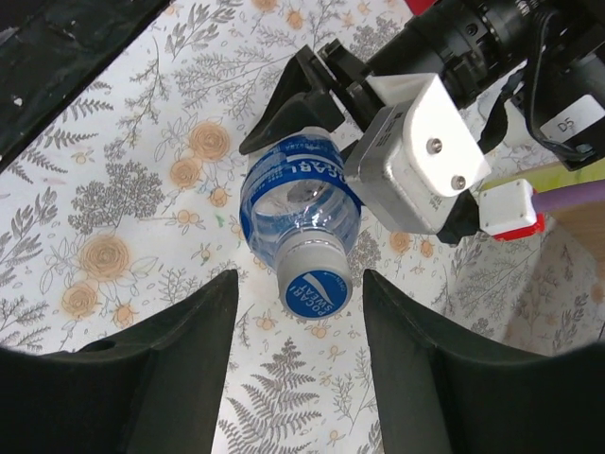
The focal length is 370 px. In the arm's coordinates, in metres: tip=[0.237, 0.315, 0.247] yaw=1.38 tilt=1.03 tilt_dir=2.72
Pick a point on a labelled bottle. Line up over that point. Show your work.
Labelled bottle: at (301, 195)
Where the gripper would land: (299, 278)
Offset right in the image: about 0.006 m
Offset up in the image: about 0.037 m
Image right, in the arm's axes = (cos(yaw), sin(yaw)) = (cos(1.38), sin(1.38)) = (0.190, 0.982)
Image up, in the arm's axes = (-sin(yaw), cos(yaw)) = (-0.982, 0.190)
Move = offset right * image right + offset up * image up = 0.006 * (0.190, 0.982) + 0.037 * (-0.982, 0.190) = (-0.035, 0.013) m
New position = tip + move = (0.237, 0.315) + (-0.035, 0.013) = (0.202, 0.328) m
Length of the move = sqrt((-0.035)^2 + 0.013^2) = 0.037 m
Lined up to begin with (within 0.02 m)? 0.037 >= 0.02, so no
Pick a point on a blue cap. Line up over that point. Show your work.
Blue cap: at (319, 291)
Where the gripper would land: (299, 278)
Offset right in the image: about 0.006 m
Offset up in the image: about -0.005 m
Image right, in the arm's axes = (cos(yaw), sin(yaw)) = (cos(1.38), sin(1.38)) = (0.190, 0.982)
Image up, in the arm's axes = (-sin(yaw), cos(yaw)) = (-0.982, 0.190)
Move = offset right * image right + offset up * image up = 0.006 * (0.190, 0.982) + (-0.005) * (-0.982, 0.190) = (0.006, 0.005) m
New position = tip + move = (0.237, 0.315) + (0.006, 0.005) = (0.243, 0.320) m
Length of the move = sqrt(0.006^2 + 0.005^2) = 0.008 m
Lined up to begin with (within 0.02 m)? 0.008 < 0.02, so yes
